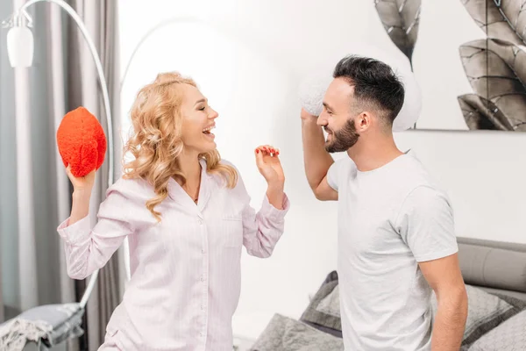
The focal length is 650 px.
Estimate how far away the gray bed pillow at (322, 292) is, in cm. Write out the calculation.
Opposite edges: (334, 270), (339, 337)
Real span ≈ 28.8 cm
Span in the image = √((339 − 334)² + (337 − 270)²) = 67 px
Depth = focal length × real span / span in the image = 650 × 28.8 / 67 = 279.4 cm
